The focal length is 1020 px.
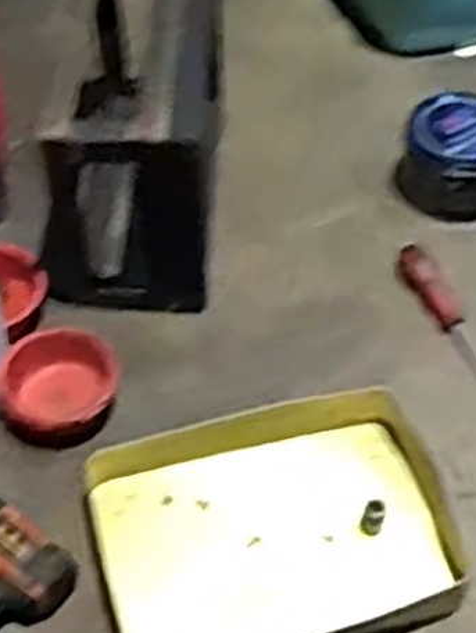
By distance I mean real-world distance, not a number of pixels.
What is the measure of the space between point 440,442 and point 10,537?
0.433 meters

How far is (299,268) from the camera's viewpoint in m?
1.197

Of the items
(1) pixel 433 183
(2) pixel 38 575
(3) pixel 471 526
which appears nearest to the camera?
(2) pixel 38 575

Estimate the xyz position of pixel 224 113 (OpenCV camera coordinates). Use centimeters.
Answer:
(-1.9, -26.0, 130.7)

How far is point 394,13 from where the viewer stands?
1402 mm

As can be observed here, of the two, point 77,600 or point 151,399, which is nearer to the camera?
point 77,600

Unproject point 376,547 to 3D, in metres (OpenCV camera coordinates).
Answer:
(0.127, 0.214, 0.954)

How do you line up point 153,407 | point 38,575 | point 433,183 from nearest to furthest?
point 38,575
point 153,407
point 433,183

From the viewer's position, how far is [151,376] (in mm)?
1085

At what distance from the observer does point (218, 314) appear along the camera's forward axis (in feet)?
3.760

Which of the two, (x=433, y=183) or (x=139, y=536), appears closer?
(x=139, y=536)

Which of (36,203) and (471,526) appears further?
(36,203)

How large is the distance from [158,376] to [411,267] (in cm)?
31.6

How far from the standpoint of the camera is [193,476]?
3.323 feet

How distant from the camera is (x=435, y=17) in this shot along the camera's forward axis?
140.2 cm

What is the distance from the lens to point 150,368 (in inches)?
42.95

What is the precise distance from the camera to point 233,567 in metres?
0.937

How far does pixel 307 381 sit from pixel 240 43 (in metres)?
0.513

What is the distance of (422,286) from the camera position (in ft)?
3.779

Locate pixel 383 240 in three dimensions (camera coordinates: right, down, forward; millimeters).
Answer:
(171, -90, 1229)

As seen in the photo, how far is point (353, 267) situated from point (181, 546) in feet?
1.366

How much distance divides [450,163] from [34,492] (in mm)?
615

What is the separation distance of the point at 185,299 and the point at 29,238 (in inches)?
9.80
